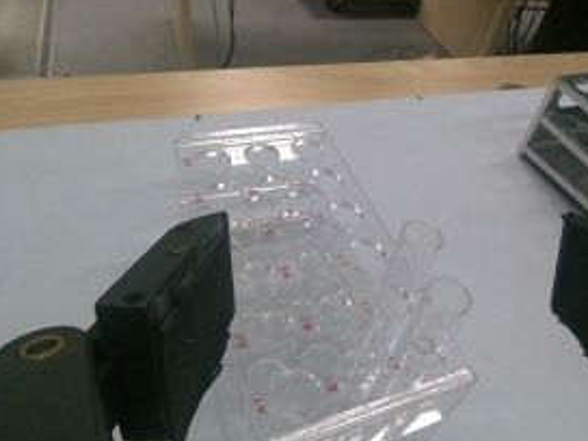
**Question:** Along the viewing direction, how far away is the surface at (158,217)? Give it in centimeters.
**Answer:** It's roughly 29.8 cm from the lens.

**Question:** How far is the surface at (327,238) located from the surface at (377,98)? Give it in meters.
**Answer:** I'd say 0.291 m.

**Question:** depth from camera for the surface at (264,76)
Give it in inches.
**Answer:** Somewhere near 18.3 in.

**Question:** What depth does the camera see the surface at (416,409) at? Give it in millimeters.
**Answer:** About 156 mm.

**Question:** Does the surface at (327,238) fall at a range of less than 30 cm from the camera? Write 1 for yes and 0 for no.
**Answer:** 1

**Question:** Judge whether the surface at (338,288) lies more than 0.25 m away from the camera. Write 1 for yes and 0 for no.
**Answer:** 0

